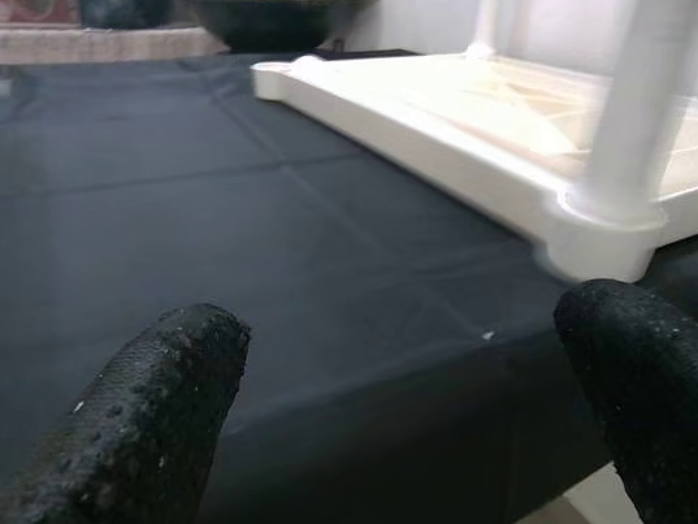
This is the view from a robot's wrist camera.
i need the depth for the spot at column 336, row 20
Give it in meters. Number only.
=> 1.035
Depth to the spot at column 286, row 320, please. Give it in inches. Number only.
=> 9.4
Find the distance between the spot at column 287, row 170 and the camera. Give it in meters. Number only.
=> 0.411
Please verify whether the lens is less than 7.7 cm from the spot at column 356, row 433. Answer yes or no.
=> no
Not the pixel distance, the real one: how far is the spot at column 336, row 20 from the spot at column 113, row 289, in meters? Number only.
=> 0.921
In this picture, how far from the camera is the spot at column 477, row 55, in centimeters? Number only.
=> 76.2
